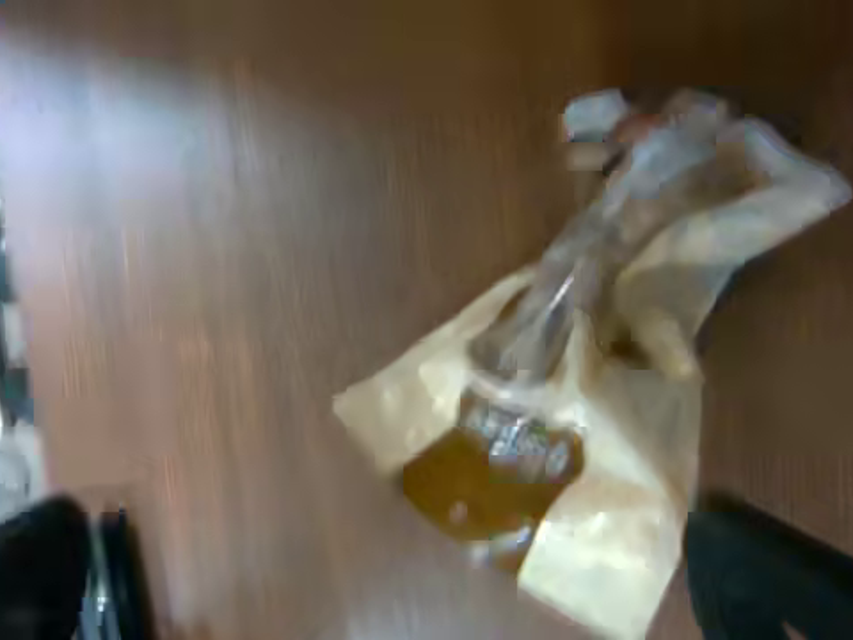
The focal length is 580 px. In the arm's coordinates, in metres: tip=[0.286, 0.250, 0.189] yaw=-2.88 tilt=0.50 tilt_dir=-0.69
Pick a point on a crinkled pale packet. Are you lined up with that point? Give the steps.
Crinkled pale packet: pixel (690, 203)
Going straight down, the gripper lands at: (525, 367)
Offset right in the image: about 0.067 m
Offset up in the image: about 0.074 m
Image right, in the arm's axes = (cos(yaw), sin(yaw)) = (cos(-2.88), sin(-2.88)) = (-0.966, -0.259)
Image up, in the arm's axes = (-sin(yaw), cos(yaw)) = (0.259, -0.966)
Move = offset right * image right + offset up * image up = 0.067 * (-0.966, -0.259) + 0.074 * (0.259, -0.966) = (-0.046, -0.089) m
Target = tip + move = (0.286, 0.250) + (-0.046, -0.089) = (0.240, 0.161) m
Distance to move = sqrt((-0.046)^2 + (-0.089)^2) = 0.100 m
Lined up (within 0.02 m)? 0.100 >= 0.02, so no
